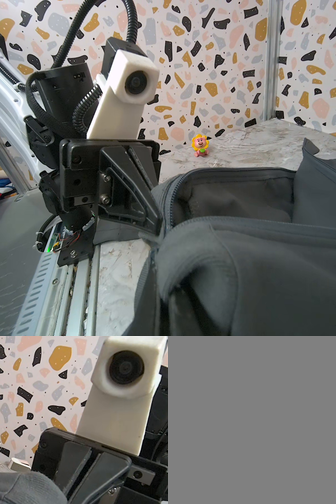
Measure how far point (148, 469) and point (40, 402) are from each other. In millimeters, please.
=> around 563mm
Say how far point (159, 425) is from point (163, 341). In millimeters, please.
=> around 104mm
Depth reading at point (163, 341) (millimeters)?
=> around 158mm
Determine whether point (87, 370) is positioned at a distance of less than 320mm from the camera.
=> no
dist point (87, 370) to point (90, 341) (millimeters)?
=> around 68mm
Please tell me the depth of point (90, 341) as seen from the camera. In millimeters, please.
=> around 707mm
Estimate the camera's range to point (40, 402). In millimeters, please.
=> around 717mm
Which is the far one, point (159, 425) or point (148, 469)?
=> point (159, 425)
